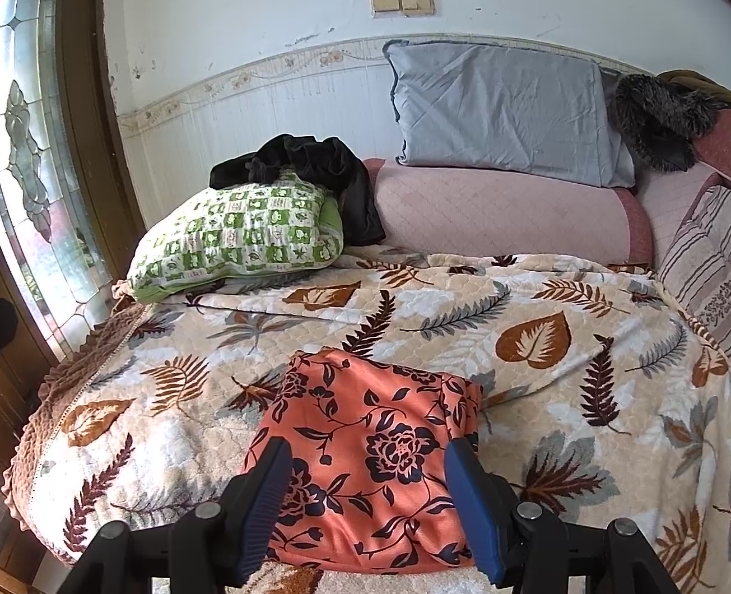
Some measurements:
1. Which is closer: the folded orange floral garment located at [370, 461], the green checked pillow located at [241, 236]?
the folded orange floral garment
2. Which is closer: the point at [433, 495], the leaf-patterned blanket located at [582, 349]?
the point at [433, 495]
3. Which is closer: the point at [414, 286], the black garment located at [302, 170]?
the point at [414, 286]
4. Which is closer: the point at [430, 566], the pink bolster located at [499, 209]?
the point at [430, 566]
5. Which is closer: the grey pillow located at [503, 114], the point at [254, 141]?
the grey pillow located at [503, 114]
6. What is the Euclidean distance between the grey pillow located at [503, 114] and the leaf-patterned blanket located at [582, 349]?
61 centimetres
